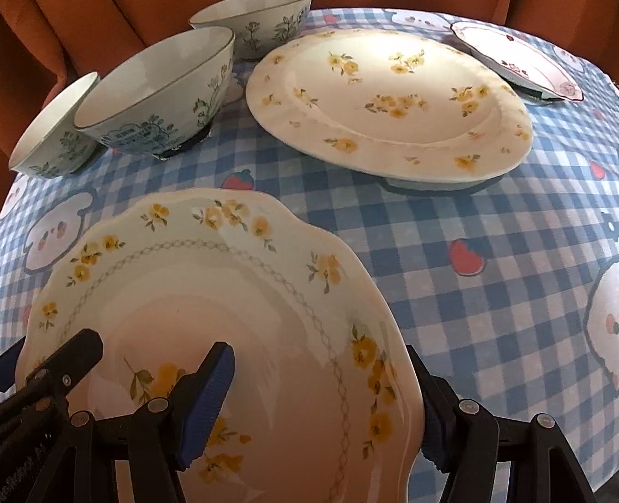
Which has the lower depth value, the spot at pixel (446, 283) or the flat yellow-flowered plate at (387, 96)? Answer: The spot at pixel (446, 283) sits closer.
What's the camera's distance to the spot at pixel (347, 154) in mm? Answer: Depth: 129 millimeters.
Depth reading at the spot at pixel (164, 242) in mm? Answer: Approximately 137 millimeters.
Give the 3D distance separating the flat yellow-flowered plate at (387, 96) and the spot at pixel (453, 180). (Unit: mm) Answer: About 112 millimeters.
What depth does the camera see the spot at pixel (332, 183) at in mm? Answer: Close to 164 millimeters.
